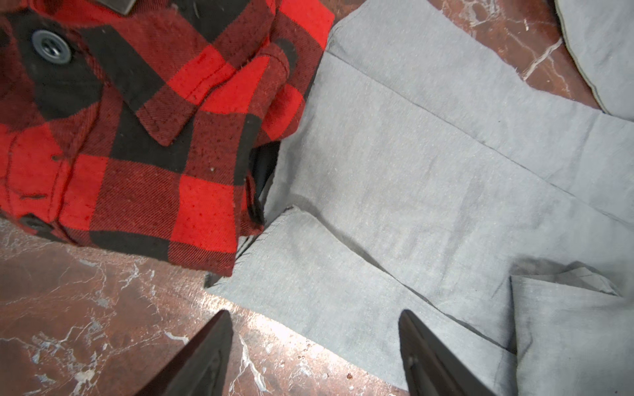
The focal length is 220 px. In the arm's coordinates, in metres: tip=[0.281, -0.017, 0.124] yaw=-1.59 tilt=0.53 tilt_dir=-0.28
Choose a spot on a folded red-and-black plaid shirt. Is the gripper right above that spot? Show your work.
Folded red-and-black plaid shirt: at (119, 137)
Going straight down, the gripper lands at: (297, 266)
Offset right in the picture ≈ -0.100 m
Offset up in the picture ≈ 0.082 m
Picture right, in the arm's axes = (cos(yaw), sin(yaw)) = (cos(-1.59), sin(-1.59)) = (-0.019, -1.000)
Picture up, in the arm's axes = (-sin(yaw), cos(yaw)) = (1.000, -0.019)
Move = offset right × picture right + offset up × picture up = -0.100 × (-0.019, -1.000) + 0.082 × (1.000, -0.019) = (0.084, 0.098) m
New position = tip + move = (0.281, -0.017) + (0.084, 0.098) = (0.365, 0.081) m
Distance to move = √(0.084² + 0.098²) = 0.129 m
Lined up (within 0.02 m)? 0.129 ≥ 0.02, so no
